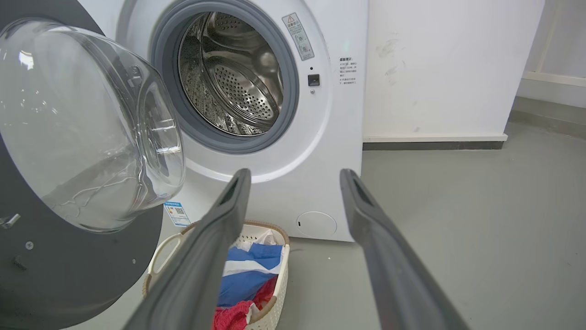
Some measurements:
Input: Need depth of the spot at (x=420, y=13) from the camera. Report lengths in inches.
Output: I'd estimate 31.5 in.
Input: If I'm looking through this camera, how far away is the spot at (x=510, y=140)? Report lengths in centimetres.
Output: Depth: 104.6 cm.
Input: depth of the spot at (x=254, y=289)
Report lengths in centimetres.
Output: Roughly 49.8 cm.
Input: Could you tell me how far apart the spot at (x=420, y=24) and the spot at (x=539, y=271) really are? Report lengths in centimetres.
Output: Close to 85.2 cm.
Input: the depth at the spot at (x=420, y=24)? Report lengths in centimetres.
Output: Roughly 82.0 cm.
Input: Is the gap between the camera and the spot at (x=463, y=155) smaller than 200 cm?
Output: yep
